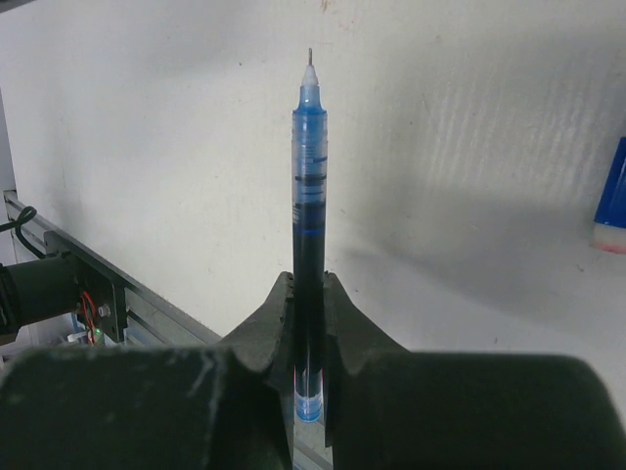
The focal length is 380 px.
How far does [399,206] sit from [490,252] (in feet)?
0.125

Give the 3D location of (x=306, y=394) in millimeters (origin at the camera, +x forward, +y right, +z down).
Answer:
(127, -3, 52)

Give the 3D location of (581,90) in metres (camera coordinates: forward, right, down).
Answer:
(0.107, 0.076, -0.042)

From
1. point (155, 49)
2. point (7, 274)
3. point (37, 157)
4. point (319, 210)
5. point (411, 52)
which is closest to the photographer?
point (319, 210)

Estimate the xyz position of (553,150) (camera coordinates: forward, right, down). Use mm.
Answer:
(114, 72, -26)

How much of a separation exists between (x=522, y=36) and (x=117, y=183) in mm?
306

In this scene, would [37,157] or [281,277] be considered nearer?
[281,277]

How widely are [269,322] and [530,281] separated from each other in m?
0.088

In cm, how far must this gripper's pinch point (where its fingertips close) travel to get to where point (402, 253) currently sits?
3.9

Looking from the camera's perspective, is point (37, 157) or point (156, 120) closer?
point (156, 120)

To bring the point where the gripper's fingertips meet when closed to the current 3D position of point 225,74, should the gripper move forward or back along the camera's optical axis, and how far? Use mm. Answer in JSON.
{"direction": "forward", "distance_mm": 55}

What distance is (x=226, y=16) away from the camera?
0.197 metres

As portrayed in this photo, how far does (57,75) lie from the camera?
0.365m

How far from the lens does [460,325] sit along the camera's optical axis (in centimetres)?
14.3

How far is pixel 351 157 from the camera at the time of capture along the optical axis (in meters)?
0.162

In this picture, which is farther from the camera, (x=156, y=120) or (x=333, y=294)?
(x=156, y=120)

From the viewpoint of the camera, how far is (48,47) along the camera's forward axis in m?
0.367

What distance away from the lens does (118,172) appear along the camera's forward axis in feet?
1.025

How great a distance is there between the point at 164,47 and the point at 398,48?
0.167 metres

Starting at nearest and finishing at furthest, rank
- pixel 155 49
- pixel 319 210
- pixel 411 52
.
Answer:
pixel 319 210 < pixel 411 52 < pixel 155 49

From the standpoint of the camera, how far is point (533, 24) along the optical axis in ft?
0.367

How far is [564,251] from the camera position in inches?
4.60

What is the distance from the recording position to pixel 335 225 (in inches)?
6.85

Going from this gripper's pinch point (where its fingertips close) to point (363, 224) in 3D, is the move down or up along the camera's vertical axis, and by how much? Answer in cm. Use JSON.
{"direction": "up", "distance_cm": 2.3}

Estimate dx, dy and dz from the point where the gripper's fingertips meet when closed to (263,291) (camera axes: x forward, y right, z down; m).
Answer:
(0.066, -0.027, 0.013)

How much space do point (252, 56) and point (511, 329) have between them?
0.550 feet

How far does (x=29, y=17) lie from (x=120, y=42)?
0.203 meters
